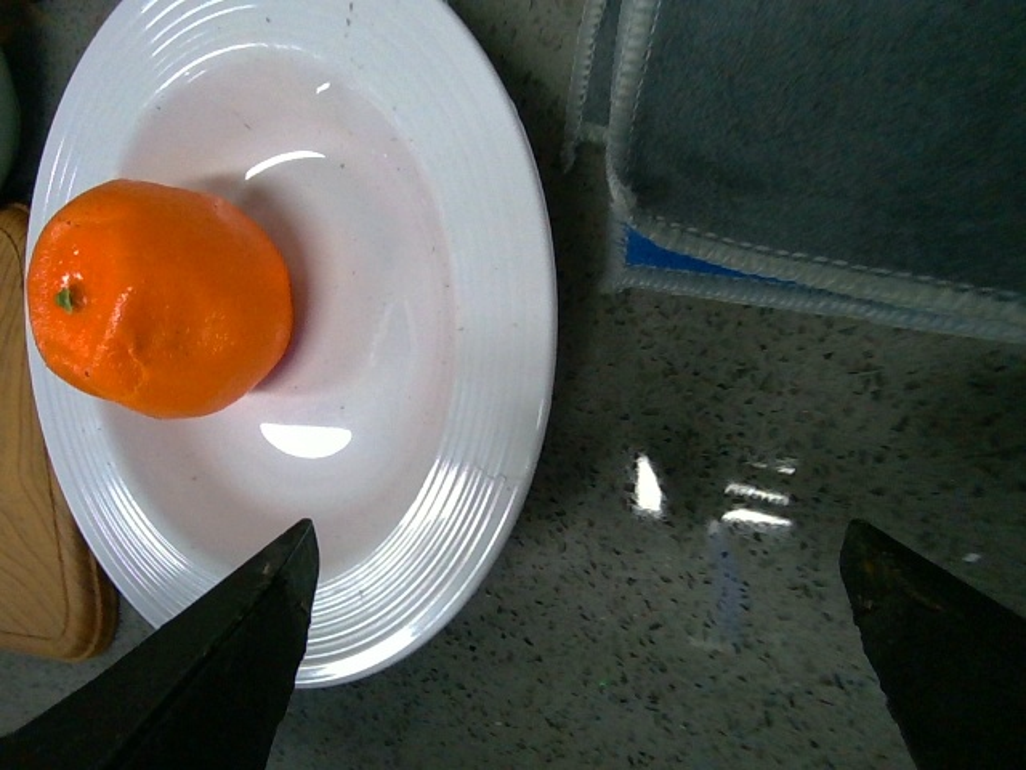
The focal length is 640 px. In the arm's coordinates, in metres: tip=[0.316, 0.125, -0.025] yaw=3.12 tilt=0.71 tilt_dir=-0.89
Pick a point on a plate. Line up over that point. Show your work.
Plate: pixel (358, 127)
Where the gripper would land: (681, 480)
Error right in the picture: about -0.087 m
Error up in the picture: about 0.097 m
Picture right, in the arm's axes = (cos(yaw), sin(yaw)) = (cos(3.12), sin(3.12)) = (-1.000, 0.022)
Picture up, in the arm's axes = (-sin(yaw), cos(yaw)) = (-0.022, -1.000)
Move = error right * picture right + error up * picture up = -0.087 * (-1.000, 0.022) + 0.097 * (-0.022, -1.000) = (0.085, -0.099) m
Goal = tip + move = (0.316, 0.125) + (0.085, -0.099) = (0.401, 0.026) m
Length of the move = sqrt(0.085^2 + (-0.099)^2) = 0.130 m
Lined up to begin with (within 0.02 m)? 0.130 >= 0.02, so no
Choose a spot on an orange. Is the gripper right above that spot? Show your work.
Orange: pixel (157, 289)
Where the gripper would land: (681, 480)
Error right in the picture: about -0.125 m
Error up in the picture: about 0.048 m
Picture right, in the arm's axes = (cos(yaw), sin(yaw)) = (cos(3.12), sin(3.12)) = (-1.000, 0.022)
Picture up, in the arm's axes = (-sin(yaw), cos(yaw)) = (-0.022, -1.000)
Move = error right * picture right + error up * picture up = -0.125 * (-1.000, 0.022) + 0.048 * (-0.022, -1.000) = (0.124, -0.051) m
Goal = tip + move = (0.316, 0.125) + (0.124, -0.051) = (0.440, 0.074) m
Length of the move = sqrt(0.124^2 + (-0.051)^2) = 0.134 m
Lined up (within 0.02 m)? 0.134 >= 0.02, so no
